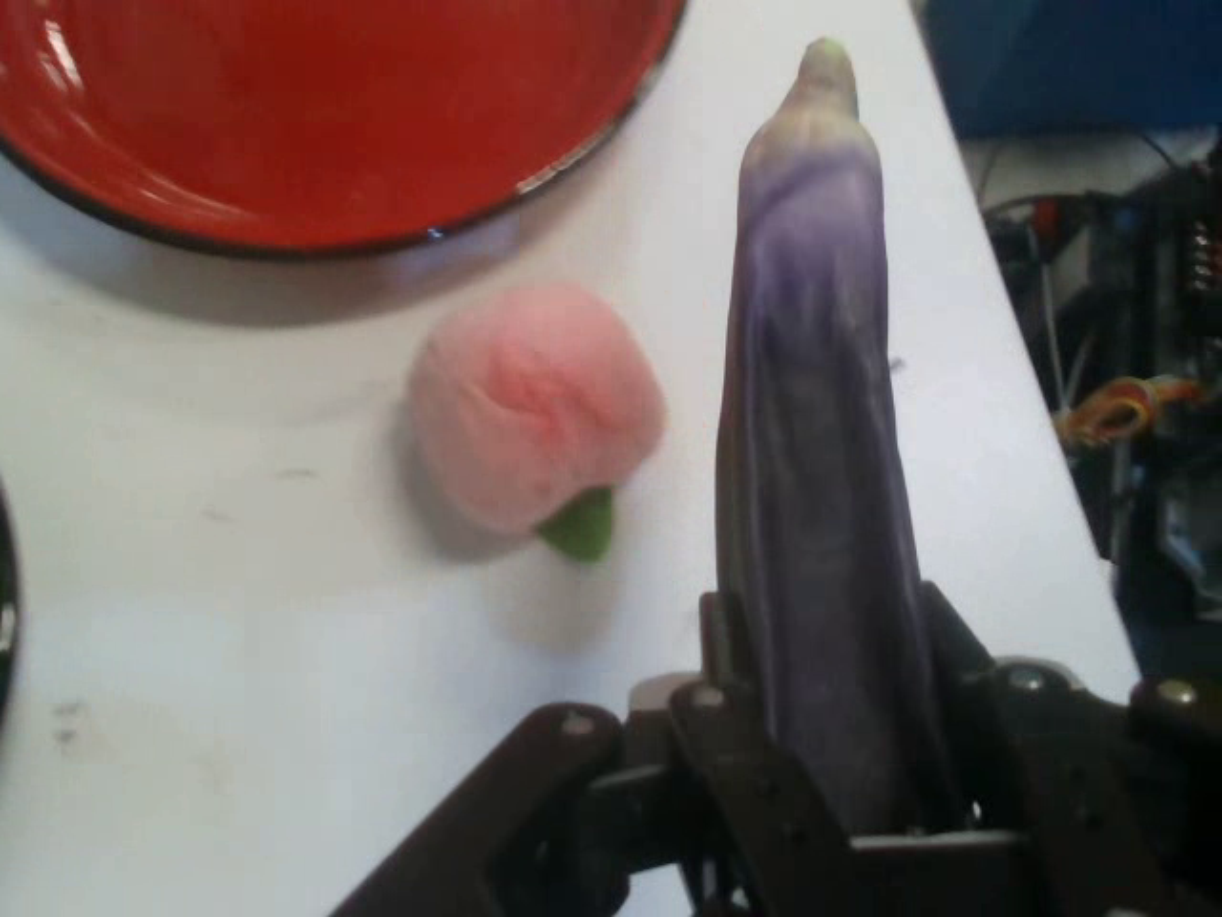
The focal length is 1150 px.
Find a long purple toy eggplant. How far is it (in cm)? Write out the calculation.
Pixel: (816, 553)
Edges: (719, 453), (895, 432)
Size in pixels = √((895 - 719)² + (453 - 432)²) = 177 px
Actual size ≈ 2.7 cm
Depth = focal length × actual size / size in pixels = 1150 × 2.7 / 177 = 17.5 cm
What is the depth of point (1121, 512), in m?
0.668
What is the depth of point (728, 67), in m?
0.409
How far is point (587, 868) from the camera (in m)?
0.127
